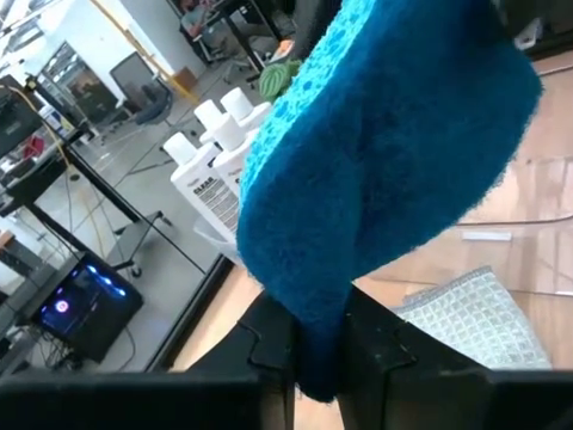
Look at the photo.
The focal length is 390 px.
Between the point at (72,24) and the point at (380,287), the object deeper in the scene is the point at (72,24).
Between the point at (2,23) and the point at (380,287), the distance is 518.0 centimetres.
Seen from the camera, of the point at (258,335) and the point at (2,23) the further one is the point at (2,23).
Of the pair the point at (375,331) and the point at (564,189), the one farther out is the point at (564,189).
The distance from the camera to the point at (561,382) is 3.6 centimetres.
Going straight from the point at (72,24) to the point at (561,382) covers 547.5 centimetres.
